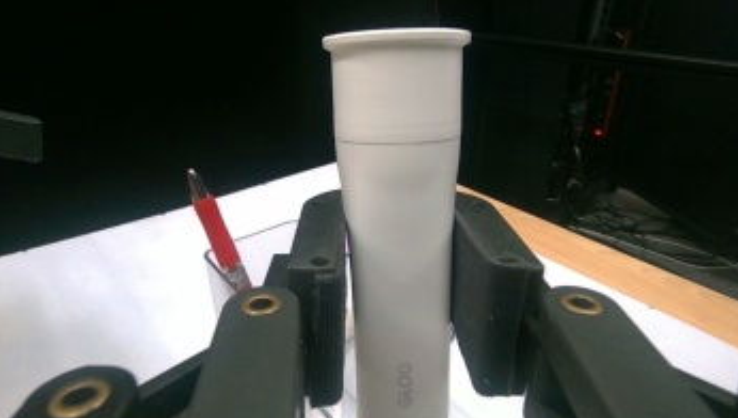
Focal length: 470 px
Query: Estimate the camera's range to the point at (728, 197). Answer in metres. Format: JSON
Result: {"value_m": 1.6}
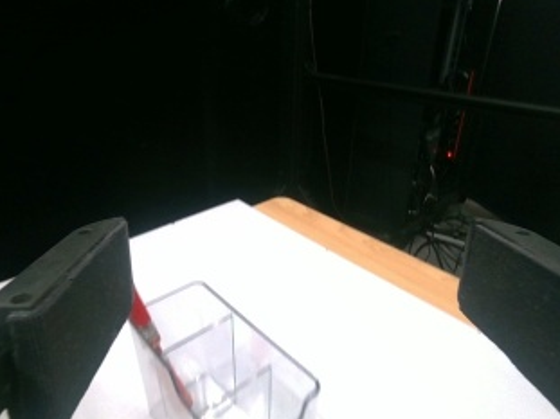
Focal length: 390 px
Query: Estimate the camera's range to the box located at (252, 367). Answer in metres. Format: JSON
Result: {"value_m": 0.3}
